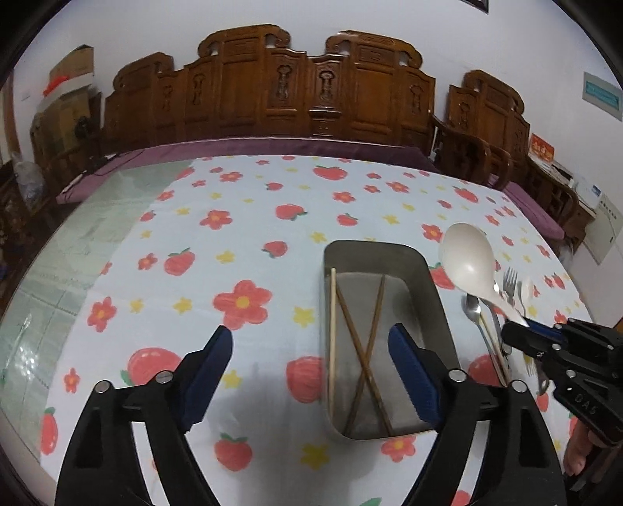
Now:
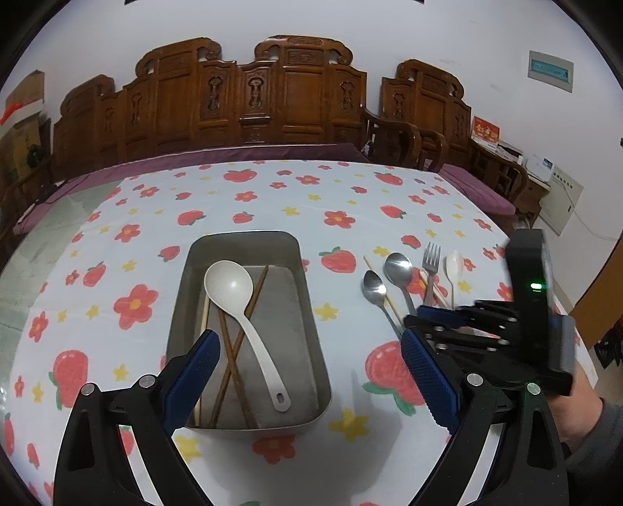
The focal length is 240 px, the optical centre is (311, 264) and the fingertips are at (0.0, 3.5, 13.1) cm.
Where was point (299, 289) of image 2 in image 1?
[420, 302]
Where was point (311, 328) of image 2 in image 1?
[448, 342]
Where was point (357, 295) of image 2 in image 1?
[459, 312]
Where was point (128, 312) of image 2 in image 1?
[234, 311]
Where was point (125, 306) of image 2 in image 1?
[230, 303]
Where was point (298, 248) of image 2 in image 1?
[424, 264]
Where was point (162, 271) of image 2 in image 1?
[270, 269]
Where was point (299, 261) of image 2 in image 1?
[427, 277]
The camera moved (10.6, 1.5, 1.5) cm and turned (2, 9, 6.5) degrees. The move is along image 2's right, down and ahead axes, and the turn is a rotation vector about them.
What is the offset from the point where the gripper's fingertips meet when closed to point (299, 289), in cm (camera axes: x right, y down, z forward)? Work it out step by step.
Same point in image 1: (420, 302)
Lens distortion: too large to triangulate
Estimated depth ≈ 26.6 cm
Right of the camera = (x − centre x) × depth / focal length = (299 − 311) × 26.6 / 240 = -1.3 cm
Down from the camera = (y − centre y) × depth / focal length = (289 − 264) × 26.6 / 240 = 2.8 cm
Offset = (right, down, depth) − fingertips = (-1.3, 2.8, 26.6) − (0.0, 3.5, 13.1) = (-1.3, -0.7, 13.5) cm
Between the fingers? no
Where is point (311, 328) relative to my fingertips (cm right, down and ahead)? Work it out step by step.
Same point in image 1: (448, 342)
Lens distortion: too large to triangulate
Estimated depth ≈ 21.1 cm
Right of the camera = (x − centre x) × depth / focal length = (311 − 311) × 21.1 / 240 = 0.0 cm
Down from the camera = (y − centre y) × depth / focal length = (328 − 264) × 21.1 / 240 = 5.6 cm
Offset = (right, down, depth) − fingertips = (0.0, 5.6, 21.1) − (0.0, 3.5, 13.1) = (0.0, 2.1, 8.0) cm
Between the fingers? no
